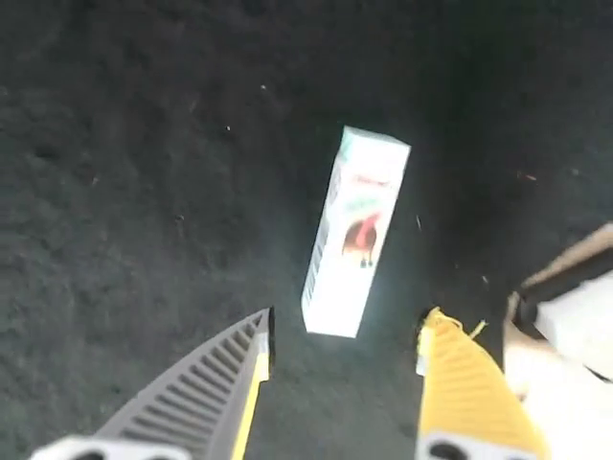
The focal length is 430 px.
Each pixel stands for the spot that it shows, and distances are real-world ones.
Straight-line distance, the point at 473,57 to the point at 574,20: 28mm.
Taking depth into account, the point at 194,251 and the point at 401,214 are 69mm apart.
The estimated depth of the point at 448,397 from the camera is 90mm.
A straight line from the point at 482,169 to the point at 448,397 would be 74mm long.
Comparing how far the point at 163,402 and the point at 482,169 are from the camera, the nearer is the point at 163,402.
